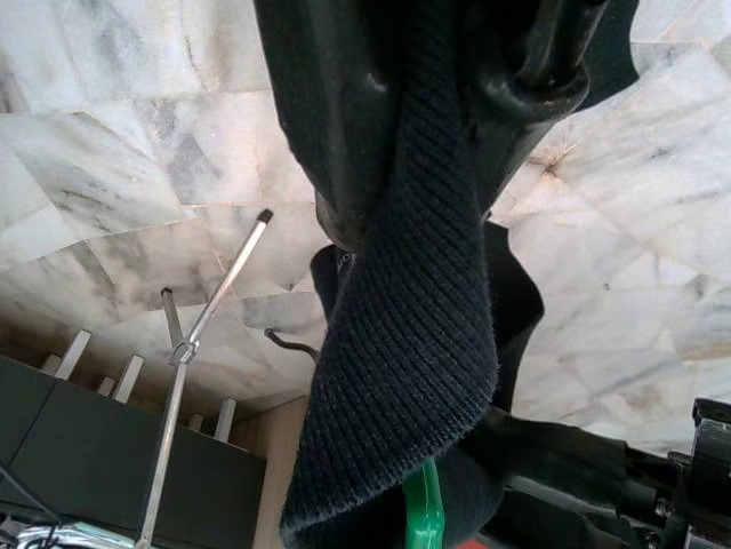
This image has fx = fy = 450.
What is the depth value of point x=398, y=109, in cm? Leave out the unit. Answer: 6
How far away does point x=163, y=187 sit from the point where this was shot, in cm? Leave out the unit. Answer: 97
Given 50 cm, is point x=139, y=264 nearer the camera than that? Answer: no
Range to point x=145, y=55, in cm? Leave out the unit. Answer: 77
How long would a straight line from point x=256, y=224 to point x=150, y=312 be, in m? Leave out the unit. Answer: 0.52
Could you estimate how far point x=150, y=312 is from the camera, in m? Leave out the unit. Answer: 1.30
